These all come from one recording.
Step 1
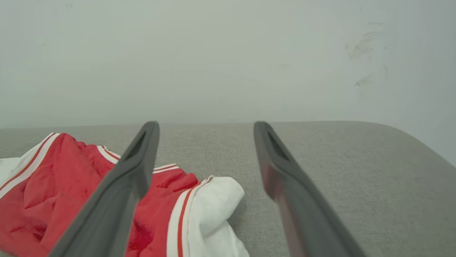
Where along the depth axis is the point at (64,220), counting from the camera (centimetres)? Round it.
20 cm.

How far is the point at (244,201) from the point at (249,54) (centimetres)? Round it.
42 cm.

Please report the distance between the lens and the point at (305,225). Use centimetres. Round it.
7 cm.

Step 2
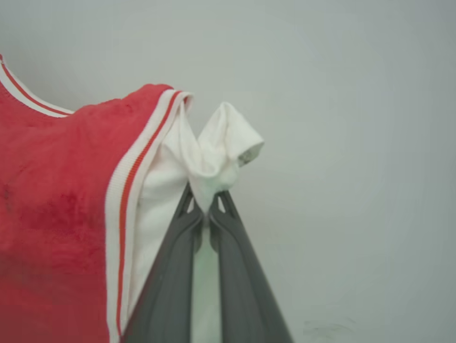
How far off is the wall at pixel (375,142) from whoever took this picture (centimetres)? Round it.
31 cm.

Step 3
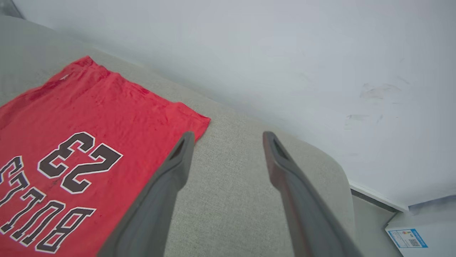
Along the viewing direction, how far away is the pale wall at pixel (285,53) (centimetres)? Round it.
44 cm.

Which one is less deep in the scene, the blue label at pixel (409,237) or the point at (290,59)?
The point at (290,59).

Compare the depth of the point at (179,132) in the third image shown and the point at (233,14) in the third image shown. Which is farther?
The point at (233,14) in the third image shown.

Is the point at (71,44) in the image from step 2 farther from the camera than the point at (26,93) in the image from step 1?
No.

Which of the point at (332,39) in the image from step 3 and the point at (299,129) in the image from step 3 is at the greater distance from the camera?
The point at (299,129) in the image from step 3.

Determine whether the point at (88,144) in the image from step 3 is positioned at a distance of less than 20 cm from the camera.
No.

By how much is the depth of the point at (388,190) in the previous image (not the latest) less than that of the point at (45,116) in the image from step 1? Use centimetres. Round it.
35 cm.

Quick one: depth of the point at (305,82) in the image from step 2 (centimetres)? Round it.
28 cm.

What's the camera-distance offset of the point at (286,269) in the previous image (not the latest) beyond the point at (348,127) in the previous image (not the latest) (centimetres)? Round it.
10 cm.

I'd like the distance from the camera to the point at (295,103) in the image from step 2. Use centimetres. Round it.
29 cm.

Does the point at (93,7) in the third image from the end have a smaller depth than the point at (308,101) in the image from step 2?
No.

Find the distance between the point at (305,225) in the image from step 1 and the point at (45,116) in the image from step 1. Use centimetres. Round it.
86 cm.

